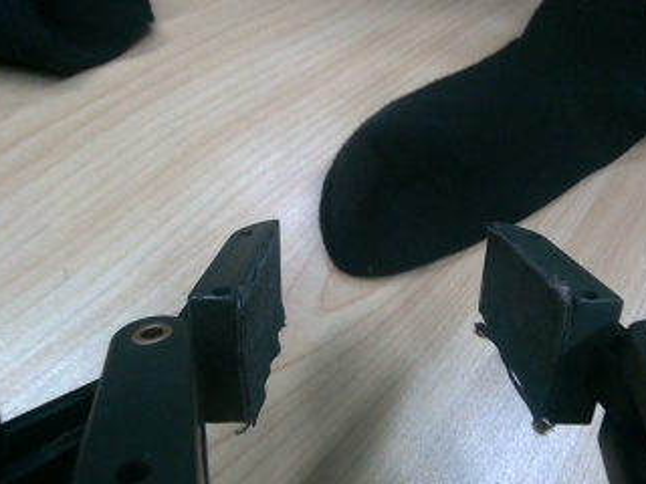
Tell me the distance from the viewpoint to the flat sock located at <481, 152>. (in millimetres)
About 174mm
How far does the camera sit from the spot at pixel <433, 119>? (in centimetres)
About 17.5cm
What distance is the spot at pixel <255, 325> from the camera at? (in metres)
About 0.080m
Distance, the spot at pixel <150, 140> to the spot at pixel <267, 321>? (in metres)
About 0.107m
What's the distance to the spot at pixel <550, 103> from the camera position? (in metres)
About 0.198m
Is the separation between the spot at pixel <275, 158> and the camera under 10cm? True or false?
False
